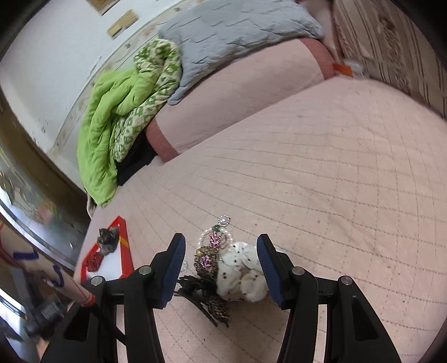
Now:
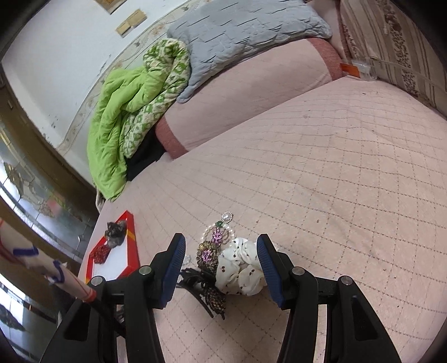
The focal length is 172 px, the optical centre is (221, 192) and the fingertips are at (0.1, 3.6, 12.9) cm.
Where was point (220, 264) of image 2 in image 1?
[220, 270]
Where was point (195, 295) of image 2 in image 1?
[195, 303]
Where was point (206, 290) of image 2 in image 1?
[207, 298]
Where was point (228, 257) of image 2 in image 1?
[228, 262]
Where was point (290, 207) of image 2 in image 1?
[289, 208]
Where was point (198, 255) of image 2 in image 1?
[195, 261]
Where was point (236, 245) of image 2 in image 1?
[236, 250]
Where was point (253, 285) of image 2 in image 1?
[258, 291]
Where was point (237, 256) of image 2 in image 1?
[238, 261]
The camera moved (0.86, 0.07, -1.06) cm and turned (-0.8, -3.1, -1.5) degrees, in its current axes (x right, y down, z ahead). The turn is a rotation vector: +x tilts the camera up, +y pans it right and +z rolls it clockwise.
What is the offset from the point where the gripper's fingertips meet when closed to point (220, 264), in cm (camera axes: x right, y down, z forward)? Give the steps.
Same point in image 1: (220, 270)
Lens distortion: small
Without the rotation = (220, 270) rotated by (0.8, 3.1, 1.5) degrees = (227, 267)
Parallax in x = 227 − 220 = 7 px, too small to triangulate
Depth by eye ≈ 20.0 cm
Right of the camera ≈ -0.2 cm
Down from the camera ≈ 8.9 cm
Offset = (right, down, depth) − fingertips = (-0.2, 8.9, 20.0) − (0.1, 3.6, 12.9) = (-0.3, 5.3, 7.1) cm
If I closed now, would that point be between the fingertips? no
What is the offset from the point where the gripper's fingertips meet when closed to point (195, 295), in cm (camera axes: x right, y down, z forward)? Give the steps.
Same point in image 1: (195, 303)
Lens distortion: too large to triangulate
Depth by eye ≈ 21.5 cm
Right of the camera ≈ -3.8 cm
Down from the camera ≈ 15.0 cm
Offset = (right, down, depth) − fingertips = (-3.8, 15.0, 21.5) − (0.1, 3.6, 12.9) = (-3.9, 11.4, 8.6) cm
If I closed now, would that point be between the fingertips? no
